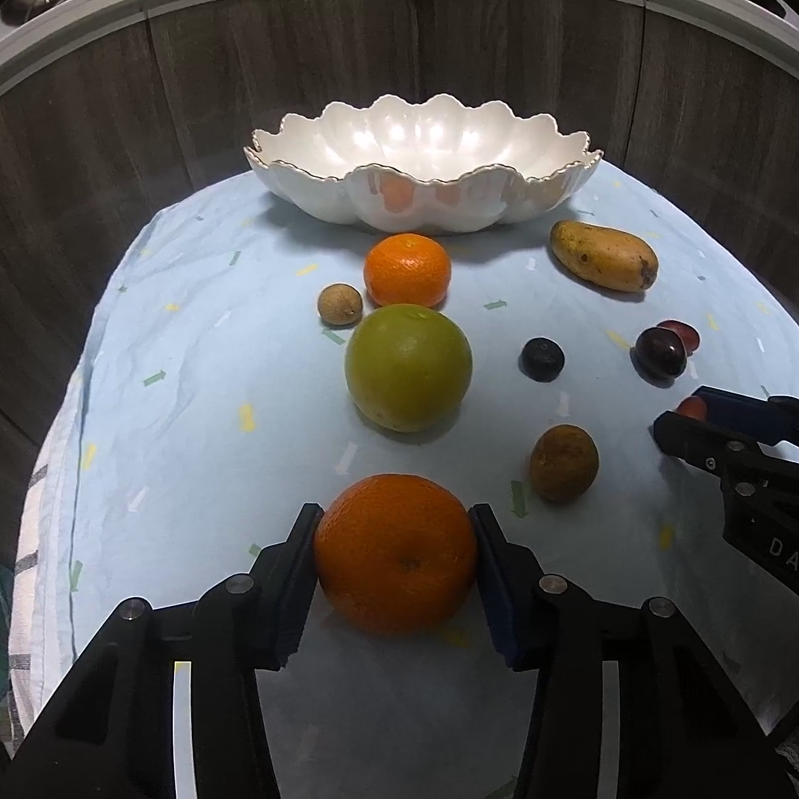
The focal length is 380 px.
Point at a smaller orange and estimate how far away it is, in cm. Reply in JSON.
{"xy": [408, 270], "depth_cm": 17.3}
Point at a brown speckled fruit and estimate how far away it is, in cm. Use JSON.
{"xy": [564, 463], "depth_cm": 11.9}
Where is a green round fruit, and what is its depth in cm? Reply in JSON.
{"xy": [408, 367], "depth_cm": 12.2}
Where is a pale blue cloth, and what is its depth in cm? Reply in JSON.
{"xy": [184, 429], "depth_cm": 15.5}
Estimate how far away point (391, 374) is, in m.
0.123
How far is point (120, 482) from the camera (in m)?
0.139
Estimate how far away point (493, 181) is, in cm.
16.5
